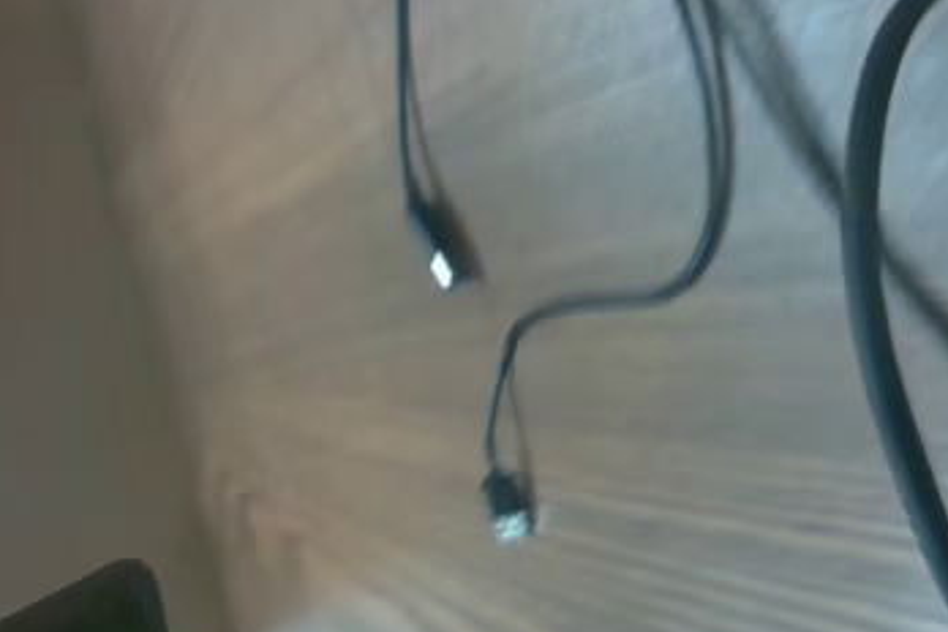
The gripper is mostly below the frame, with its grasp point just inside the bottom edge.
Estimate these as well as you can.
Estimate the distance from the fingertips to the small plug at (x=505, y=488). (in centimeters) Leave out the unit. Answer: 28.1
